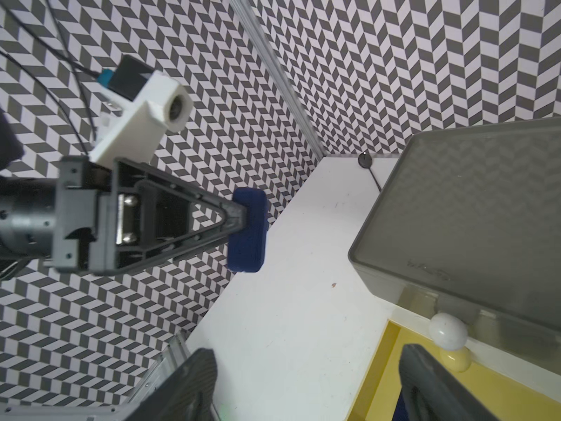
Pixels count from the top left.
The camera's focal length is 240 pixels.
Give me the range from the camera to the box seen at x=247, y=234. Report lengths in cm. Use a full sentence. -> The box seen at x=247, y=234 has a depth from the camera of 18 cm.
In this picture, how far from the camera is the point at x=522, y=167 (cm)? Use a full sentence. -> From the lens, the point at x=522, y=167 is about 20 cm away.
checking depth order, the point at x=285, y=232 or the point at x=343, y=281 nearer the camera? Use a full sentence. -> Looking at the point at x=285, y=232 and the point at x=343, y=281, the camera sits closer to the point at x=343, y=281.
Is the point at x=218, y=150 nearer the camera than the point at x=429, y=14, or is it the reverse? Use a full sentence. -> Between the point at x=218, y=150 and the point at x=429, y=14, the one closer to the camera is the point at x=429, y=14.
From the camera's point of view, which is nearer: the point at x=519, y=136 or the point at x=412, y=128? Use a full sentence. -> Looking at the point at x=519, y=136 and the point at x=412, y=128, what sits nearer the lens is the point at x=519, y=136.
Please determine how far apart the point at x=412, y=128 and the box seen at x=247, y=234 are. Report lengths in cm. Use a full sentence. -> distance from the point at x=412, y=128 to the box seen at x=247, y=234 is roughly 55 cm
